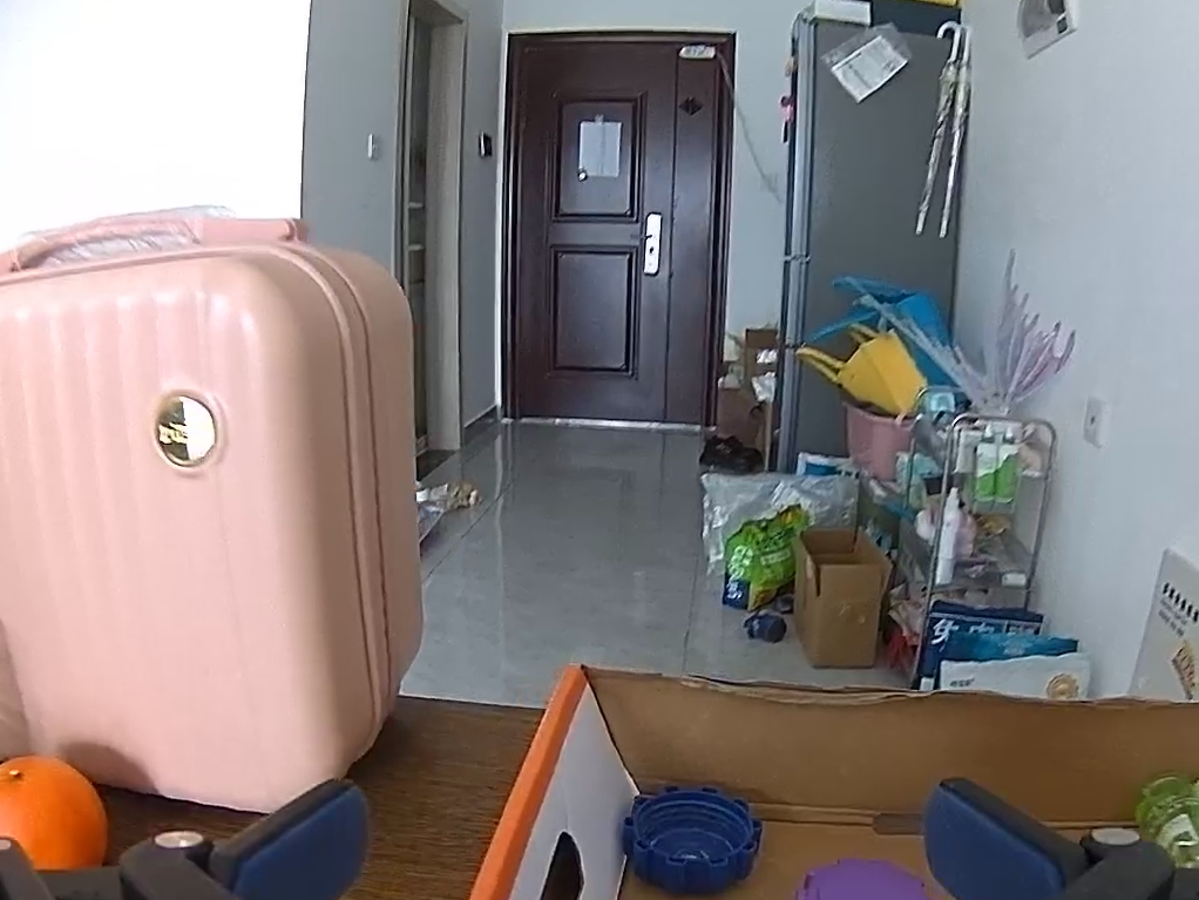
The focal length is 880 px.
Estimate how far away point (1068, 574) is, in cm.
168.1
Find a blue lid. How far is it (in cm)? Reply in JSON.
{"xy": [690, 837], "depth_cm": 33.0}
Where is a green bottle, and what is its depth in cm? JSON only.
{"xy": [1183, 817], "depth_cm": 31.7}
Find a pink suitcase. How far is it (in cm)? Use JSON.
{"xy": [115, 518], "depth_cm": 28.7}
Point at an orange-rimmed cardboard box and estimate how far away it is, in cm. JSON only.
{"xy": [526, 823], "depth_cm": 26.2}
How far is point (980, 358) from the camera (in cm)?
234.5
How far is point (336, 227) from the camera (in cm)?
255.1
